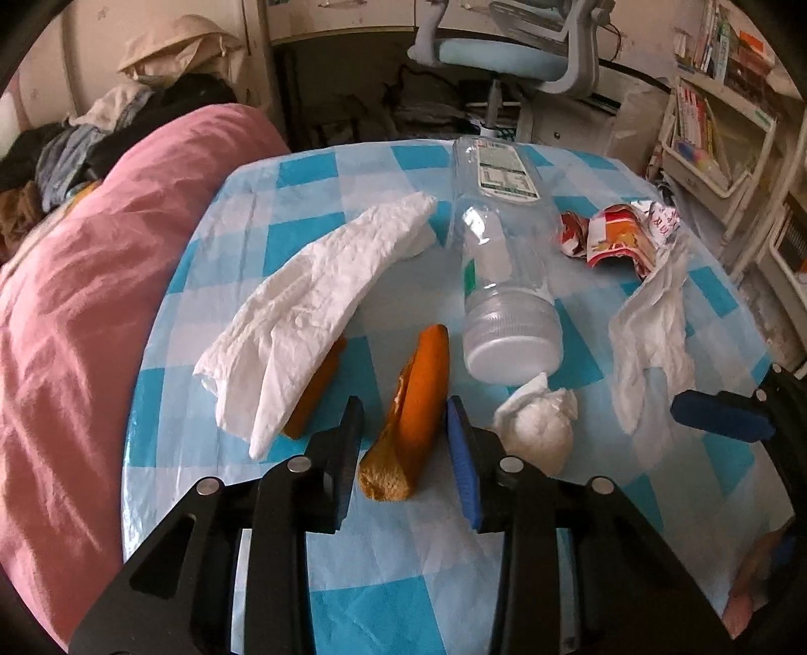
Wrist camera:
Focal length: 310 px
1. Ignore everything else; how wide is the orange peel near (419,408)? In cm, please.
2.1 cm
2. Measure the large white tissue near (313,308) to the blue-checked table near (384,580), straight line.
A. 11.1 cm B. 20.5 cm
A
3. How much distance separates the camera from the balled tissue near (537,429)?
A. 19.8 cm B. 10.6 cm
B
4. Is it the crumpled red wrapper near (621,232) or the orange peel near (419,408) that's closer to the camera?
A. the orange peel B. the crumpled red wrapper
A
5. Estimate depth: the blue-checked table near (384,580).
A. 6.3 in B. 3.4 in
B
